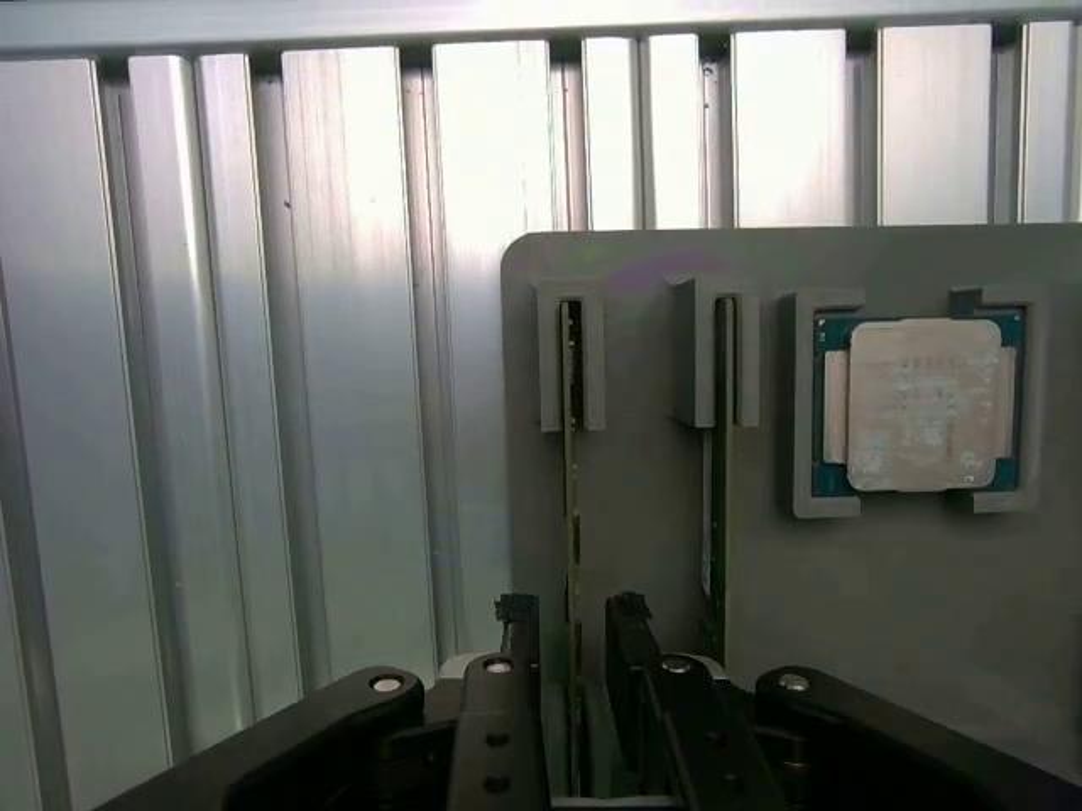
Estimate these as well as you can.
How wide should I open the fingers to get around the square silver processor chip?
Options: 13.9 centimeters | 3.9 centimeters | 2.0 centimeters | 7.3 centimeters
3.9 centimeters
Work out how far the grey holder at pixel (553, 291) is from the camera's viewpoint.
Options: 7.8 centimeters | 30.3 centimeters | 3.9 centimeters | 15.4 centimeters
15.4 centimeters
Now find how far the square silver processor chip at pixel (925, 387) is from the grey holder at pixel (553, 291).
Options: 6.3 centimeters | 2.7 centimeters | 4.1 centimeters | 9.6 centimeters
9.6 centimeters
